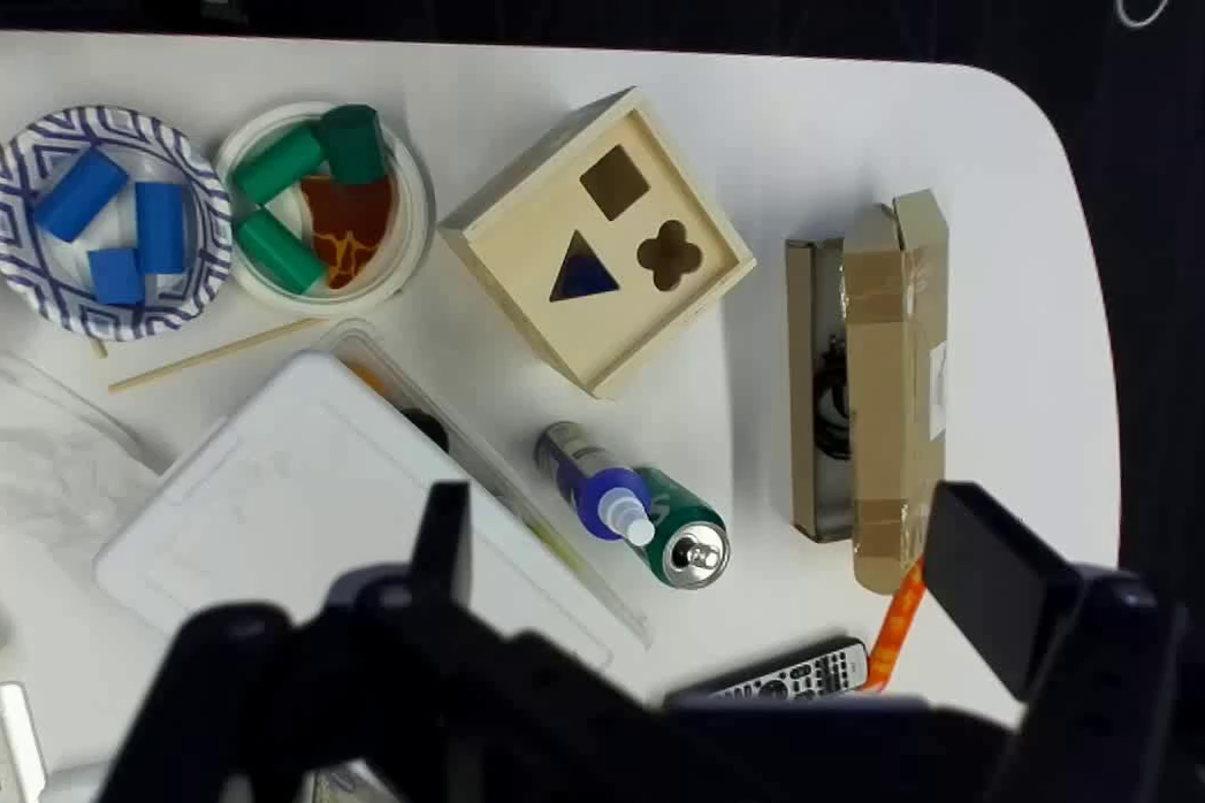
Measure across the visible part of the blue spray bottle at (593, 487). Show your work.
Actual size ≈ 4.5 cm
Edge pixels: (571, 505), (623, 465)
Apparent size = sqrt((623 - 571)^2 + (505 - 465)^2) = 66 px
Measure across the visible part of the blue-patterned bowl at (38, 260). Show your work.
Actual size ≈ 15.1 cm
Edge pixels: (108, 106), (108, 339)
Apparent size = 339 - 106 = 233 px
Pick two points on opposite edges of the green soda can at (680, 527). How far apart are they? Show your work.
Actual size ≈ 7.7 cm
Edge pixels: (679, 588), (682, 486)
Apparent size = sqrt((682 - 679)^2 + (588 - 486)^2) = 102 px
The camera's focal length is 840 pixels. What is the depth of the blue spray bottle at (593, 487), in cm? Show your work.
Distance from the camera = focal length * actual size / apparent size = 840 * 4.5 / 66 = 57.3 cm
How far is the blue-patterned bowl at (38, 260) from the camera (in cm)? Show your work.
Distance from the camera = focal length * actual size / apparent size = 840 * 15.1 / 233 = 54.4 cm
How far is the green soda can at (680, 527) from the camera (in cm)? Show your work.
Distance from the camera = focal length * actual size / apparent size = 840 * 7.7 / 102 = 63.4 cm
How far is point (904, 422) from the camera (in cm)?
63.5
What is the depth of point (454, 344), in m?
0.656
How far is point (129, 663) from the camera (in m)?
0.665
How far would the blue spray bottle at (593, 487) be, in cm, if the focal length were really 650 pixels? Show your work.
Distance from the camera = focal length * actual size / apparent size = 650 * 4.5 / 66 = 44.3 cm
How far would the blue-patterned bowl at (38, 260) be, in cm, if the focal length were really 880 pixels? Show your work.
Distance from the camera = focal length * actual size / apparent size = 880 * 15.1 / 233 = 57.0 cm
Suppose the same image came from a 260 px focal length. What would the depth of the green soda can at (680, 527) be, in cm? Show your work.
Distance from the camera = focal length * actual size / apparent size = 260 * 7.7 / 102 = 19.6 cm
